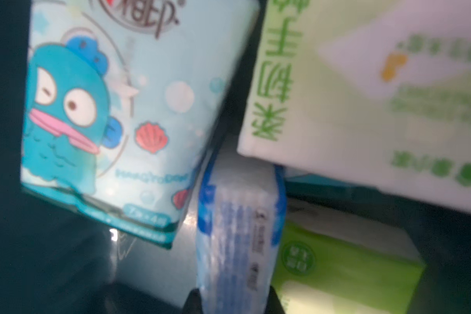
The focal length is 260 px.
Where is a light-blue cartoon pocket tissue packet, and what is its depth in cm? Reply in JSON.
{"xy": [139, 33], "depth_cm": 6.0}
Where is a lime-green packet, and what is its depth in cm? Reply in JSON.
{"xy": [418, 35], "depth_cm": 4.8}
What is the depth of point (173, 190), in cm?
7.3
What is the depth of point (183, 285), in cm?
14.3
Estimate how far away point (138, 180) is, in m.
0.072
